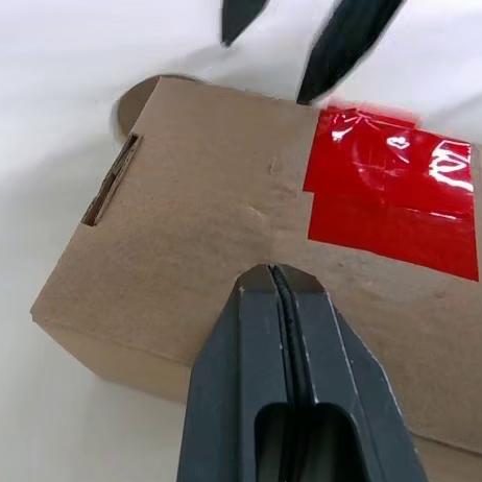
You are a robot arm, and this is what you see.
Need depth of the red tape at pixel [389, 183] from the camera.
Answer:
Approximately 117mm.
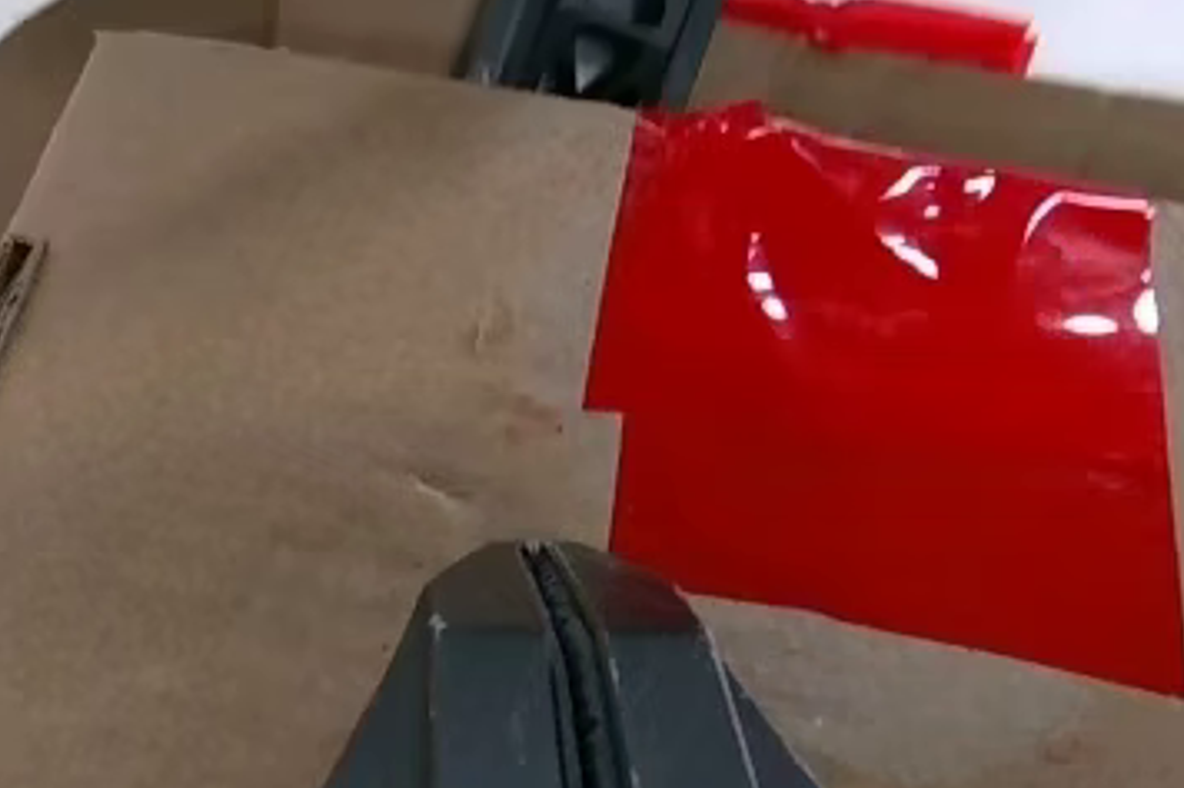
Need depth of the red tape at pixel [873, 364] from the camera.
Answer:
Approximately 114mm.
